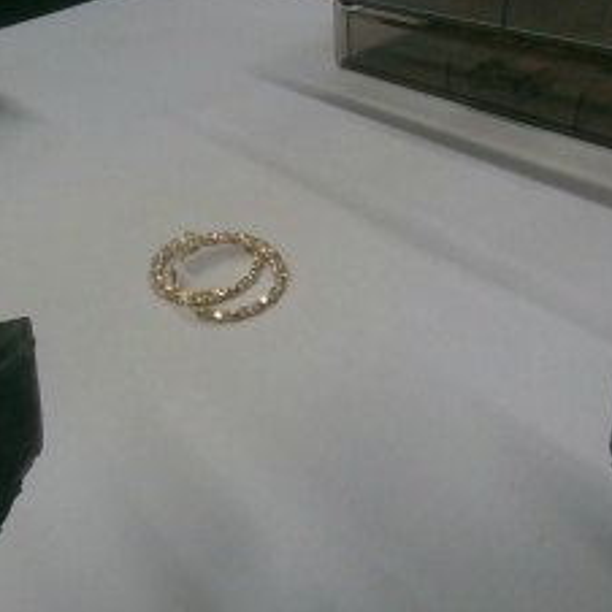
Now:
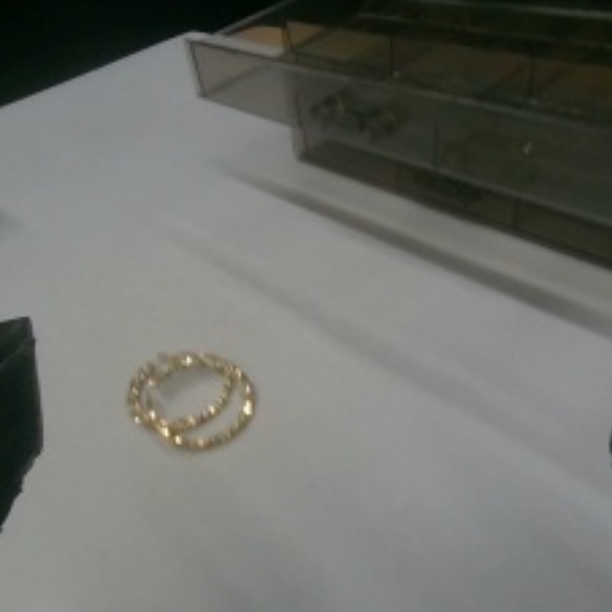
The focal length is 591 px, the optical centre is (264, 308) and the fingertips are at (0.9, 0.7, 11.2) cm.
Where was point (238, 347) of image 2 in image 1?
[270, 228]
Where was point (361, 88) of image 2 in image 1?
out of view
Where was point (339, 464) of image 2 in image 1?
[377, 339]
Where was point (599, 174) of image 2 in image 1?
out of view
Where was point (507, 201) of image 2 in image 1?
[570, 103]
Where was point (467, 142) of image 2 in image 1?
out of view
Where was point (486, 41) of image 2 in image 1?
out of view
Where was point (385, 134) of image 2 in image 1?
out of view
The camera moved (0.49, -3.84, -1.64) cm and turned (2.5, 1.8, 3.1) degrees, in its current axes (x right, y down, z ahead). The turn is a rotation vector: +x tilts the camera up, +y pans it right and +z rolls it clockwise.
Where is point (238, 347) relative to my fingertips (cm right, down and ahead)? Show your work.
Match in image 1: (270, 228)
Lens distortion: small
With the camera's turn undone = (270, 228) rotated by (-2.5, -1.8, -3.1) degrees = (248, 254)
Parallax in y = 254 - 347 = -93 px
Pixels from centre = 254 - 308 = -54 px
Depth = (focal length · move down - pixels from centre · move ahead) / parallax = (591 · (-3.84) - (-54) · (-1.64)) / (-93) = (-2269.44 - 88.56) / (-93) = -2358 / (-93) = 25.4 cm
Right of the camera = (x - centre x) · depth / focal length = (238 - 264) · 25.4 / 591 = -1.1 cm
Down from the camera = (y - centre y) · depth / focal length = (347 - 308) · 25.4 / 591 = 1.7 cm
From the fingertips = (right, down, depth) - fingertips = (-1.1, 1.7, 25.4) - (0.9, 0.7, 11.2) = (-2.0, 1.0, 14.2) cm
Between the fingers? no
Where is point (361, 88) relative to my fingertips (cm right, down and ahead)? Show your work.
Match in image 1: out of view, so can't triangulate
Estimated depth ≈ 22.3 cm
Right of the camera = (x - centre x) · depth / focal length = (361 - 264) · 22.3 / 591 = 3.7 cm
Down from the camera = (y - centre y) · depth / focal length = (88 - 308) · 22.3 / 591 = -8.3 cm
From the fingertips = (right, down, depth) - fingertips = (3.7, -8.3, 22.3) - (0.9, 0.7, 11.2) = (2.8, -9.0, 11.1) cm
Between the fingers? no
